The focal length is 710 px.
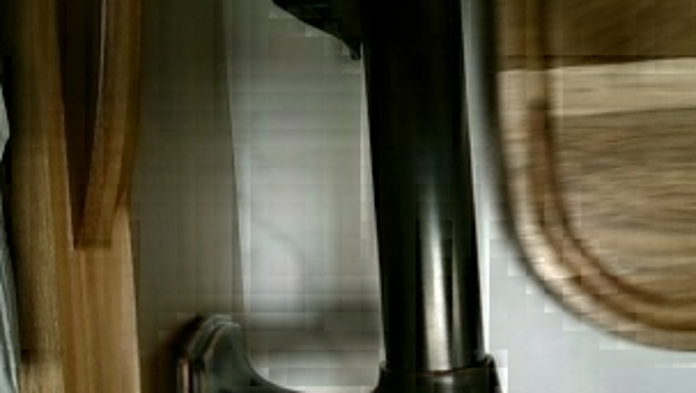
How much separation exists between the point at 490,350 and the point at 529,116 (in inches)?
2.95

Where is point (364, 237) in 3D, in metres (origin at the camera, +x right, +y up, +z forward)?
(0.005, -0.013, 0.223)

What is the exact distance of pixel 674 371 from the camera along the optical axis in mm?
220

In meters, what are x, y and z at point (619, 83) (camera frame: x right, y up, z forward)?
(0.081, 0.034, 0.207)

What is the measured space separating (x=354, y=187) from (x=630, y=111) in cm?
8.7

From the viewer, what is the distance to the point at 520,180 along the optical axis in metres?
0.21

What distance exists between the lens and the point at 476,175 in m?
0.22

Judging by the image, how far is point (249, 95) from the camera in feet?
0.73

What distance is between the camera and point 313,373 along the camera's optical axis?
0.22 metres

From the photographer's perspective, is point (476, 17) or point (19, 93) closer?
point (19, 93)

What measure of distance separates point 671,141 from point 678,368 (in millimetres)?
73

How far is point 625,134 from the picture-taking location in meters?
0.21

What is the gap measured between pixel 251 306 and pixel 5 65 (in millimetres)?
109

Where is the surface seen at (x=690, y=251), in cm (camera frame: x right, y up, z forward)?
(10.3, -1.7, 20.8)

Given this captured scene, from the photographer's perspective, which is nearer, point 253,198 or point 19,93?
point 19,93

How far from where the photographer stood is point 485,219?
0.728 ft

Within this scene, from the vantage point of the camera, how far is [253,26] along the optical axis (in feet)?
0.73

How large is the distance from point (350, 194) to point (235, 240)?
3.8 cm

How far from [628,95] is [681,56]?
0.02m

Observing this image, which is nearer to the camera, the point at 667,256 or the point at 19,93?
the point at 19,93

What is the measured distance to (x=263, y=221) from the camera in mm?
224
